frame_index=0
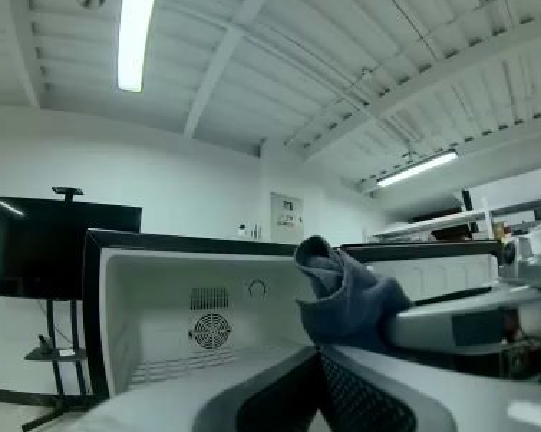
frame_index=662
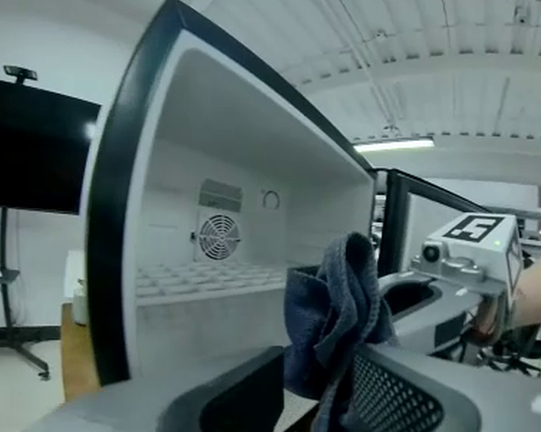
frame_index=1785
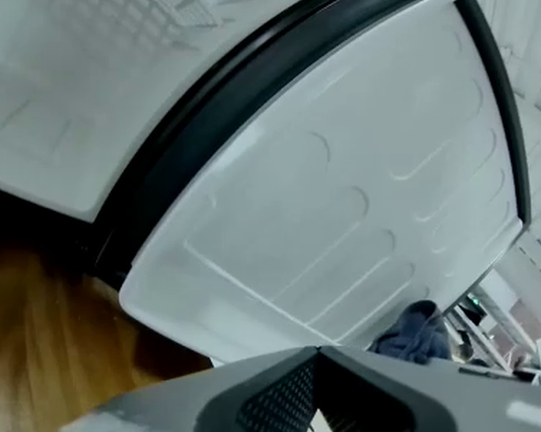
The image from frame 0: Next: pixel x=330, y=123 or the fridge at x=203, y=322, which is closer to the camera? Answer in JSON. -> {"result": "fridge at x=203, y=322"}
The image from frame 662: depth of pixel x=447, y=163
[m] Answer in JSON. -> {"result_m": 2.68}
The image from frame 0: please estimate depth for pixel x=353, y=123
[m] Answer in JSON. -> {"result_m": 2.24}
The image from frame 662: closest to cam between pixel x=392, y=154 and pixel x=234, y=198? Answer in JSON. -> {"result": "pixel x=234, y=198"}
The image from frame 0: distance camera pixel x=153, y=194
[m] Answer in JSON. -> {"result_m": 2.16}
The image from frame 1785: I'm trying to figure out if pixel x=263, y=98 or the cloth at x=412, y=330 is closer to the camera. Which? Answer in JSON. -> {"result": "pixel x=263, y=98"}
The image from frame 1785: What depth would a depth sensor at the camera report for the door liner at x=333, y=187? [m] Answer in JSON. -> {"result_m": 0.18}
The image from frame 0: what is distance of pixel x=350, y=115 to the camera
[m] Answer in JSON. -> {"result_m": 2.27}
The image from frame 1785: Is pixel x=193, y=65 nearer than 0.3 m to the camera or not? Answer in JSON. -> {"result": true}
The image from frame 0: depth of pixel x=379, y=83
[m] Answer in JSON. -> {"result_m": 1.77}
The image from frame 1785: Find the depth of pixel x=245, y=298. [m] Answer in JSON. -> {"result_m": 0.21}
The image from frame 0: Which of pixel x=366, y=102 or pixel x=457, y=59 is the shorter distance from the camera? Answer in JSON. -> {"result": "pixel x=457, y=59"}
